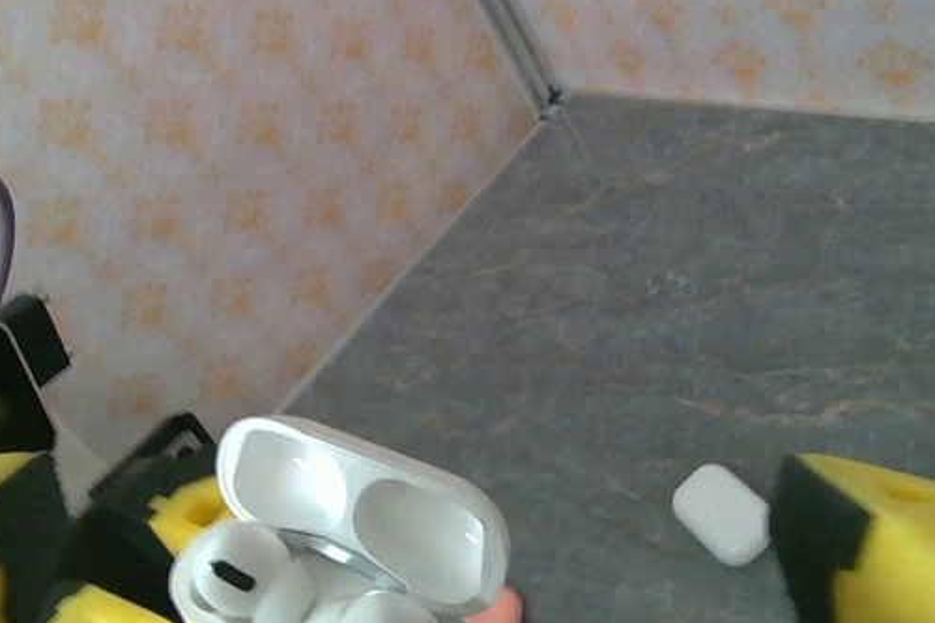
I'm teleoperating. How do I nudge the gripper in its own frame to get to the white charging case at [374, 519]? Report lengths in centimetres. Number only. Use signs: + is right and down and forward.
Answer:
-0.7, 3.6, 2.6
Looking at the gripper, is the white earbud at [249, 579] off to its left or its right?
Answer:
left
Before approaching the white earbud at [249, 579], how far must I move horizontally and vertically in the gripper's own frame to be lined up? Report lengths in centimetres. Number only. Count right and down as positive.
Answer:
-3.0, 4.4
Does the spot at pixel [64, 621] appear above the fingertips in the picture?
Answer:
no
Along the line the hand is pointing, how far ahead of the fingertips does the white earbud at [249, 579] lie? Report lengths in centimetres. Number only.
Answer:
2.1
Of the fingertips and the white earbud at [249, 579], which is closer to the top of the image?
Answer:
the fingertips
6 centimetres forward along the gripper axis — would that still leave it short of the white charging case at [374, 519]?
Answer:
no
